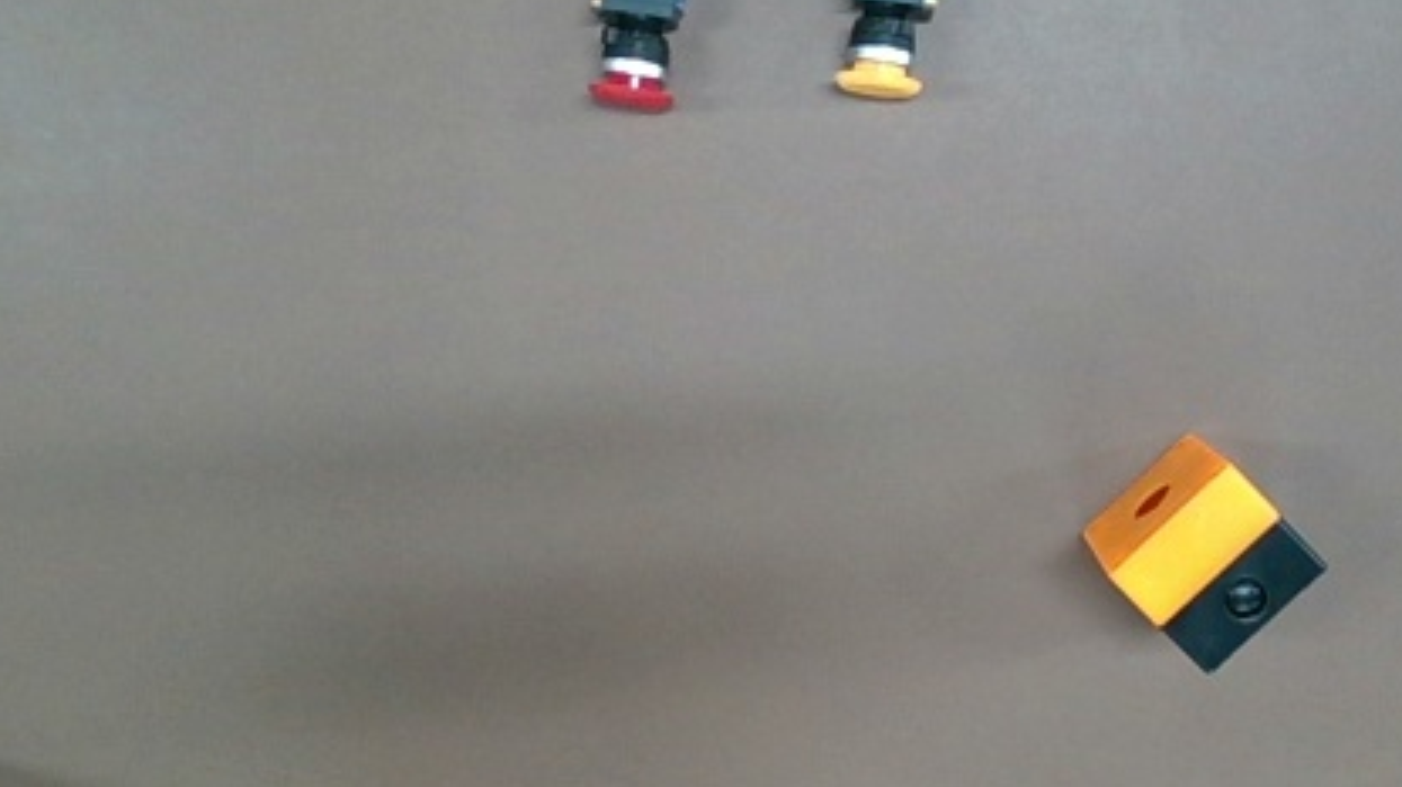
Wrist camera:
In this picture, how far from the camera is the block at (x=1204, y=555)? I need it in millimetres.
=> 563 millimetres
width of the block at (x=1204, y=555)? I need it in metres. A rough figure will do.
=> 0.09 metres
